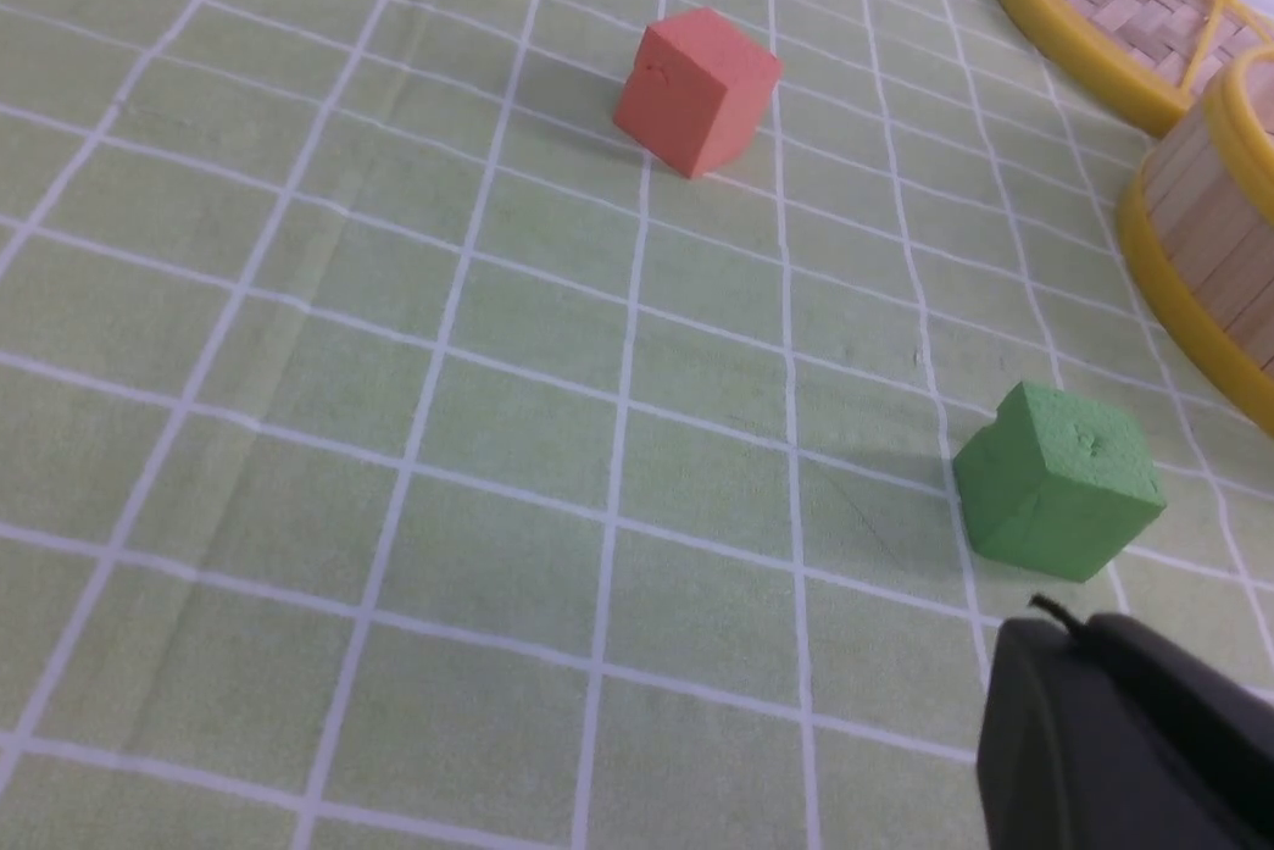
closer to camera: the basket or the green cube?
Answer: green cube
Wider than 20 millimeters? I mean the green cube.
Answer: yes
